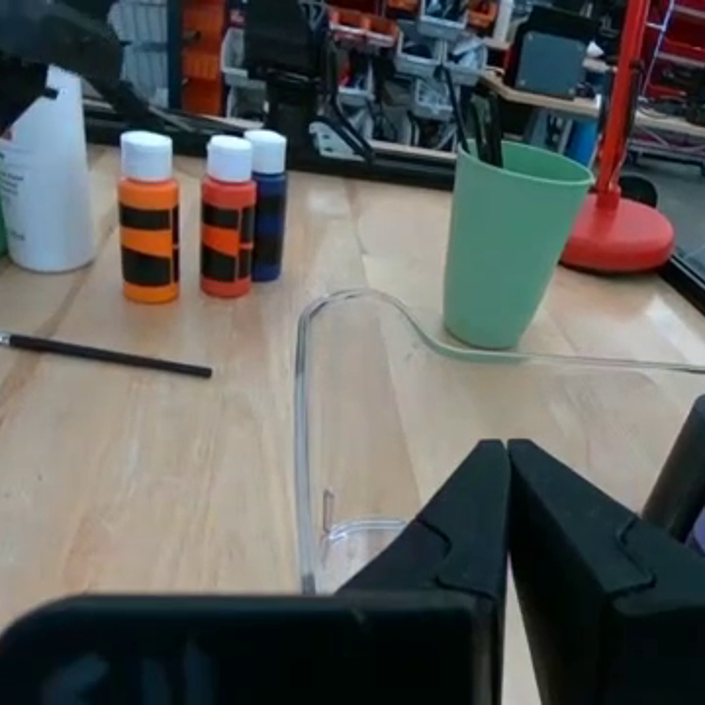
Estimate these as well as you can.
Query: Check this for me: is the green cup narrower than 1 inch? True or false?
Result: False
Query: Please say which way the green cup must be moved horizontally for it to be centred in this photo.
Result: left
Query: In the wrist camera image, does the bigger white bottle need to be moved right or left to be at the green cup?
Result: right
